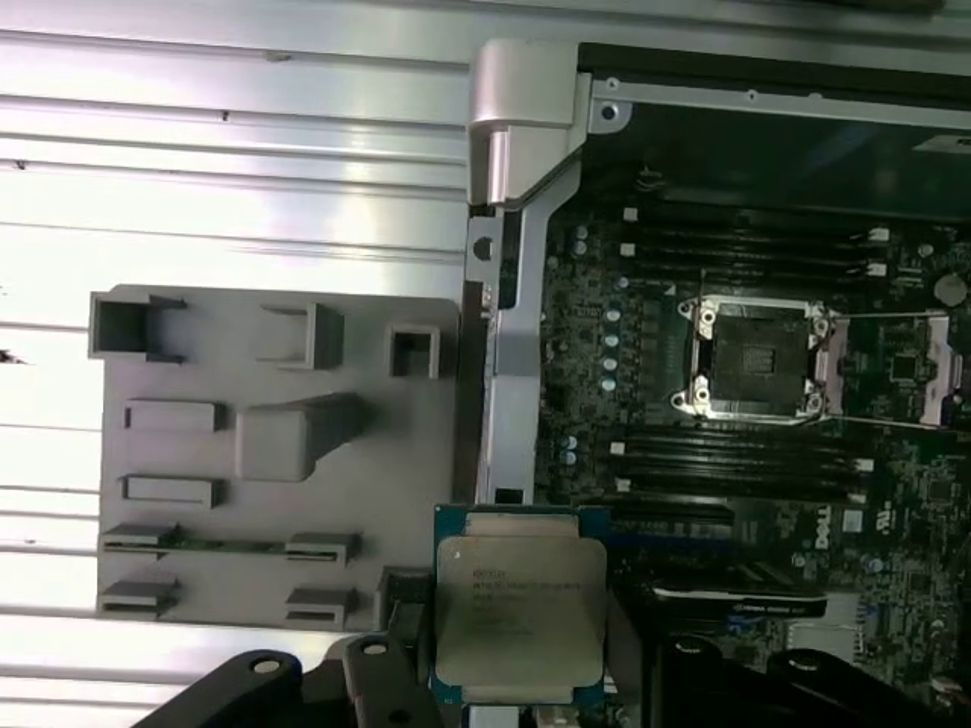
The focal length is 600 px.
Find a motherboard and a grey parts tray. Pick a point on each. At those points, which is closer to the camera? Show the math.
Motherboard: at (756, 378), depth ~ 36.3 cm
Grey parts tray: at (281, 423), depth ~ 23.3 cm
Depths: 23.3 < 36.3
Closer to the camera: grey parts tray
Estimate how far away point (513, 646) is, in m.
0.14
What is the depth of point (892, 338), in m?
0.37
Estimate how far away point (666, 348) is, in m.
0.36
